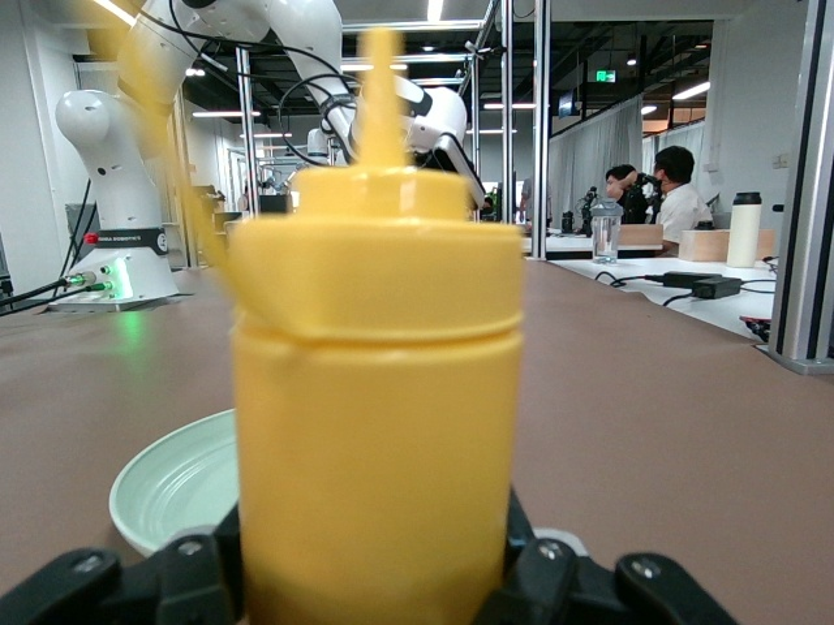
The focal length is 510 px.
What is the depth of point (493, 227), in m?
0.092
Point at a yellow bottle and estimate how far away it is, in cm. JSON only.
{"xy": [378, 339], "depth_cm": 8.6}
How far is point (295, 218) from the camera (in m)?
0.085
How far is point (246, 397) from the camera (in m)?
0.097
